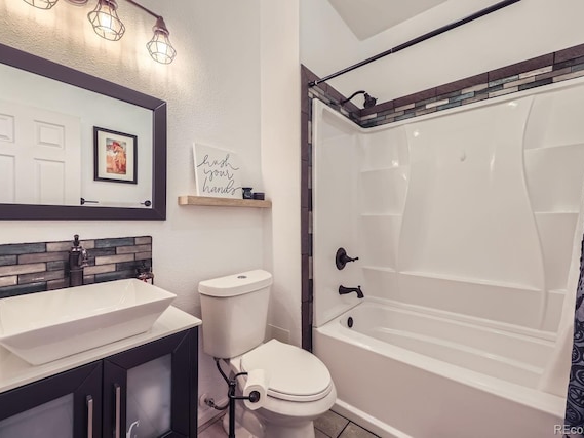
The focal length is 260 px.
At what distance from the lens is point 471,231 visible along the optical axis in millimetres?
1930

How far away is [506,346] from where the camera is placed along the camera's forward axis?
1.75m

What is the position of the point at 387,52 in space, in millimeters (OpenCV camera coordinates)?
(540, -941, 1466)

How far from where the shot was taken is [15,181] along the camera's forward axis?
3.15 feet

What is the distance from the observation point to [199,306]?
1.54m

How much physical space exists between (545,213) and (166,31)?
8.07 feet

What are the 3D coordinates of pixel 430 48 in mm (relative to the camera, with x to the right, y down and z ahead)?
(1146, -1411, 2146)

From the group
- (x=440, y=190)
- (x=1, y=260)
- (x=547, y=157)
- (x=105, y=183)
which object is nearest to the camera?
(x=1, y=260)

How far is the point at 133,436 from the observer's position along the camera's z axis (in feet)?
2.89

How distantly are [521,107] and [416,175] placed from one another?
30.0 inches

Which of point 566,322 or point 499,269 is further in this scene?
point 499,269

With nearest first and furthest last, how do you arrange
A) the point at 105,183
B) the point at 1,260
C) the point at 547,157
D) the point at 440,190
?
1. the point at 1,260
2. the point at 105,183
3. the point at 547,157
4. the point at 440,190

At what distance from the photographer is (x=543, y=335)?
1658 millimetres

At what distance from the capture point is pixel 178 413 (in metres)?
0.97

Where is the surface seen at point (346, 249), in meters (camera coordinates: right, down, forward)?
(0.46, 0.26, 2.19)

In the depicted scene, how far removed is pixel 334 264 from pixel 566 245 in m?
1.45

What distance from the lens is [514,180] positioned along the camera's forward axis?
1.77 meters

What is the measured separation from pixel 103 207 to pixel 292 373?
118 centimetres

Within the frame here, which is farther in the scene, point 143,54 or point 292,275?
point 292,275

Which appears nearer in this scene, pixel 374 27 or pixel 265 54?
pixel 265 54

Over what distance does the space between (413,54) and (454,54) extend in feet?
1.05

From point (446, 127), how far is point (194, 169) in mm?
1905

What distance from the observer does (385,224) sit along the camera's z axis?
2.31m
